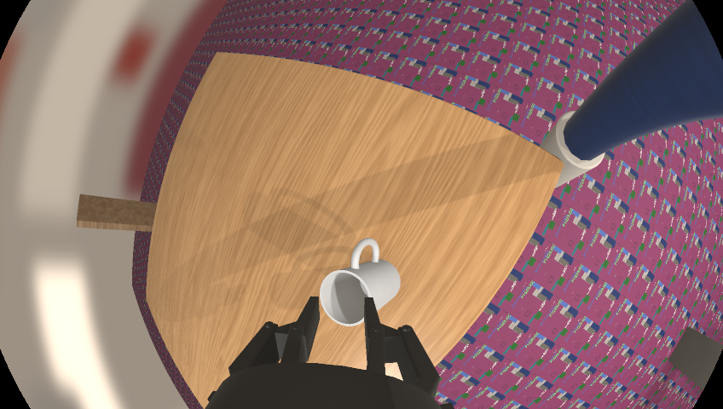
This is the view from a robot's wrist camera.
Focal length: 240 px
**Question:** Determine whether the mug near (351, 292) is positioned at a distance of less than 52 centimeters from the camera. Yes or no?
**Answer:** Yes

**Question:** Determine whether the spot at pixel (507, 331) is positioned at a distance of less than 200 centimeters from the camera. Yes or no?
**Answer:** Yes

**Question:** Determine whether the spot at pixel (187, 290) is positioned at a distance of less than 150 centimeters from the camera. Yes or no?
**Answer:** Yes

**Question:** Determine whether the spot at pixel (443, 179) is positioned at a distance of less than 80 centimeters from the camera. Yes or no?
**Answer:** Yes

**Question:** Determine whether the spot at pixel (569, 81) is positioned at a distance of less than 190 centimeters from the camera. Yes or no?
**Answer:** Yes

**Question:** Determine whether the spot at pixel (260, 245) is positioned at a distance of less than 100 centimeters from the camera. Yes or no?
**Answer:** Yes

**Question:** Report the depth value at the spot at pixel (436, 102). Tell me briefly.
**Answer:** 35.5 centimeters or so.

